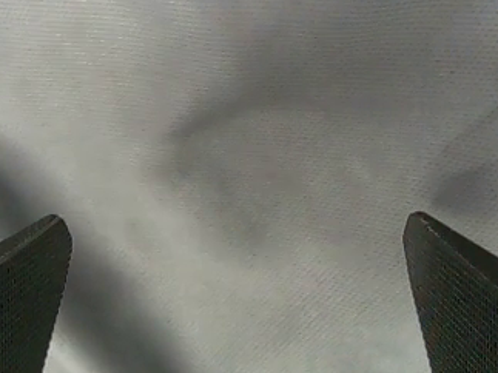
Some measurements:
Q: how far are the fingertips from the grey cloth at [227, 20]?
51mm
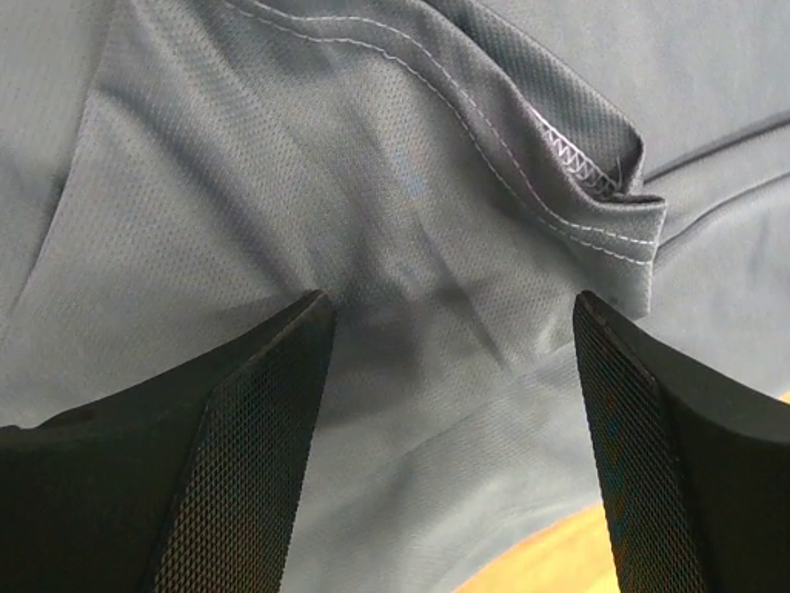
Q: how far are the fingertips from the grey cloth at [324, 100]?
57mm
